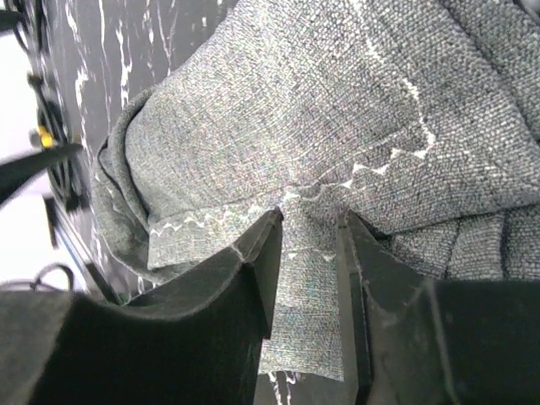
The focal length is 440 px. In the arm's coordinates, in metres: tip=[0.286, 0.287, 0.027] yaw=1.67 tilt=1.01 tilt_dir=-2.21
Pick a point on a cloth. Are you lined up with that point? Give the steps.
Cloth: pixel (377, 96)
Where the gripper would land, going straight down: (314, 217)
Gap right in the image ≈ 0.030 m
Gap up in the image ≈ 0.044 m
Image right, in the arm's axes = (cos(yaw), sin(yaw)) = (cos(1.67), sin(1.67)) = (-0.099, 0.995)
Image up, in the arm's axes = (-sin(yaw), cos(yaw)) = (-0.995, -0.099)
Move = gap right × image right + gap up × image up = 0.030 × (-0.099, 0.995) + 0.044 × (-0.995, -0.099) = (-0.047, 0.025) m
New position = tip + move = (0.286, 0.287) + (-0.047, 0.025) = (0.239, 0.312) m
Distance to move = √((-0.047)² + 0.025²) = 0.053 m
Lined up (within 0.02 m)? 0.053 ≥ 0.02, so no
